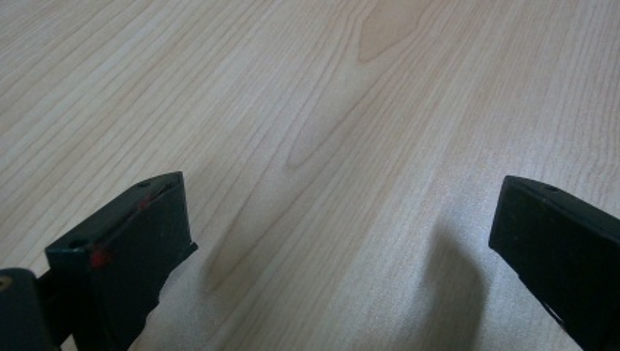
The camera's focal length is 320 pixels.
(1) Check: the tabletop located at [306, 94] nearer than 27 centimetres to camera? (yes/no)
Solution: yes
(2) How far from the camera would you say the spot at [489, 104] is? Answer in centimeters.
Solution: around 12.8 centimetres
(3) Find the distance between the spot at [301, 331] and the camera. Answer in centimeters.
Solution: around 9.6 centimetres
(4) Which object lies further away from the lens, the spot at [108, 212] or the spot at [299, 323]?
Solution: the spot at [299, 323]
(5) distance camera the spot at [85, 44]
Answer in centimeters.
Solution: around 14.8 centimetres
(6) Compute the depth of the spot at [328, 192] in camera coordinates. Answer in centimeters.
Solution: around 11.4 centimetres
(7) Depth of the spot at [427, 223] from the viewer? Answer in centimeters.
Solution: around 10.9 centimetres
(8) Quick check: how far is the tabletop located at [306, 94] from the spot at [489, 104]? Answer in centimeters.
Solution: around 7.4 centimetres
